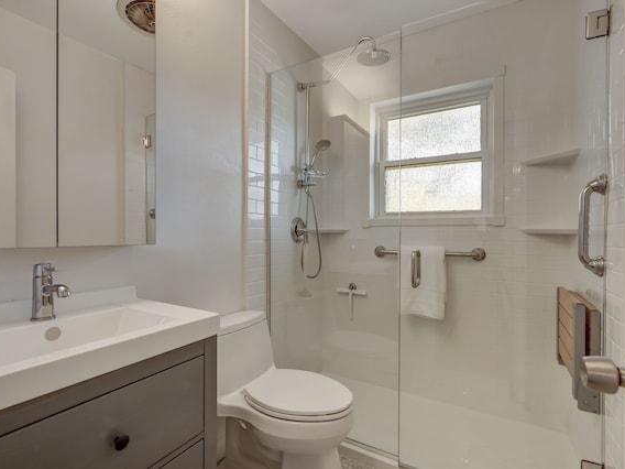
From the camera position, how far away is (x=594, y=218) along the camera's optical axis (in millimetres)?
1335

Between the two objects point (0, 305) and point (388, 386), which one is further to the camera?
point (388, 386)

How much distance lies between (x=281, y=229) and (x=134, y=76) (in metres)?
1.13

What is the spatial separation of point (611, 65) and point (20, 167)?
184cm

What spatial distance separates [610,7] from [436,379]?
2.01 metres

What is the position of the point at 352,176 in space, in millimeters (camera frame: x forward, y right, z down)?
(2280, 263, -380)

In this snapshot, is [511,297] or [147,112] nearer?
[147,112]

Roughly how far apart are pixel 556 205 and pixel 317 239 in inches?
54.0

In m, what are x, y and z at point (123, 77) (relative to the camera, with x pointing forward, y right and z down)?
(1.25, -0.69, -0.58)

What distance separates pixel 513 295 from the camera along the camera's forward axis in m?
2.06

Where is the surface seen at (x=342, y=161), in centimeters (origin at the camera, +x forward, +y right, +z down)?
(229, 20, -48)

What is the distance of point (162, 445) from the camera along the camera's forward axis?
2.99 feet

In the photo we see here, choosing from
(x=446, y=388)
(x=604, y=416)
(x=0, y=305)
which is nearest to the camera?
(x=0, y=305)

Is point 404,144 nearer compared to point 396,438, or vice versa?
point 396,438

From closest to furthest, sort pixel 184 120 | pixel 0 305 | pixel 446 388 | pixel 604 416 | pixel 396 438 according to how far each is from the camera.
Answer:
pixel 0 305 → pixel 604 416 → pixel 184 120 → pixel 396 438 → pixel 446 388

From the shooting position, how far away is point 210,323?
3.47ft

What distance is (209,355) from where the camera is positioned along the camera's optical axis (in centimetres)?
106

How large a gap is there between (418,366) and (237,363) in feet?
4.32

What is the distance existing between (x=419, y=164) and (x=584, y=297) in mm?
1202

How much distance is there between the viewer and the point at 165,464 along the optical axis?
3.03 feet

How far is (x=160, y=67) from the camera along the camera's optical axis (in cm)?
142

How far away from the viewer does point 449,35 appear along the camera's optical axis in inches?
86.1

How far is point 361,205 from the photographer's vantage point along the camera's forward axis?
2.26m
